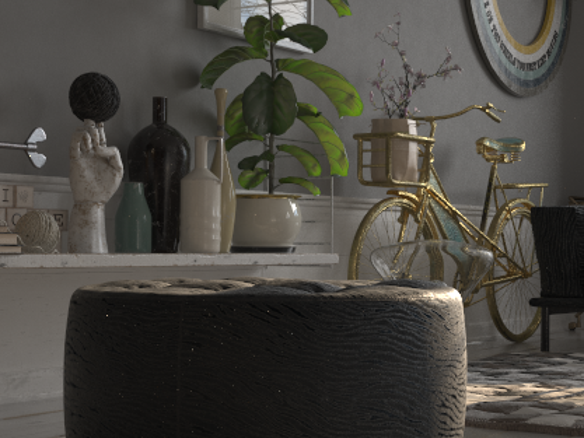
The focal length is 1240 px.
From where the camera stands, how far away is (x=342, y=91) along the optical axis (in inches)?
159

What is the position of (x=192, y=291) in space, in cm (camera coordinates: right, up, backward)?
(-16, -12, -210)

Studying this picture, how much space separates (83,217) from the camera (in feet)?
10.9

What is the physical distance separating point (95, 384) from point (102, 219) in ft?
4.33

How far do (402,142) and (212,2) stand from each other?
3.33ft

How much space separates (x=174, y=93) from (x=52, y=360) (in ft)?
3.00

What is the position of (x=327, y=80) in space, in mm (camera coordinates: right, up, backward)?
(115, 447, -4029)

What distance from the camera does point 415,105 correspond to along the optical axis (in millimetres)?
5020

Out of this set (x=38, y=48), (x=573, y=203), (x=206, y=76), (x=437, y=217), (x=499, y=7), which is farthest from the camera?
(x=573, y=203)

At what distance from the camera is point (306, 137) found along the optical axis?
4424 millimetres

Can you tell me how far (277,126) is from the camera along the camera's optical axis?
3.78 m

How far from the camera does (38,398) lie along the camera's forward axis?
341 cm

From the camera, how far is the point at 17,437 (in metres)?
2.74

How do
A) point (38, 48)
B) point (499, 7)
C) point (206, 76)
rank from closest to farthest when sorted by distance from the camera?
point (38, 48), point (206, 76), point (499, 7)

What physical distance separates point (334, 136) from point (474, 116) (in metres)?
1.65

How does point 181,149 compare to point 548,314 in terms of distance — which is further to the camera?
point 548,314

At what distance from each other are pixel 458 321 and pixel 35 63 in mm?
1693

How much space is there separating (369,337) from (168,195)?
1.68m

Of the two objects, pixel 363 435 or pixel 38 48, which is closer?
pixel 363 435

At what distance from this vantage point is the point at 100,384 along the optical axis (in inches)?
82.2

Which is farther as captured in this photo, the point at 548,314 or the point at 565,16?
the point at 565,16

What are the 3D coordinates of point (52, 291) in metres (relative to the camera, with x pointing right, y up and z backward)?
(-0.64, -0.20, -3.49)

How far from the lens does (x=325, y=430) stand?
198 cm
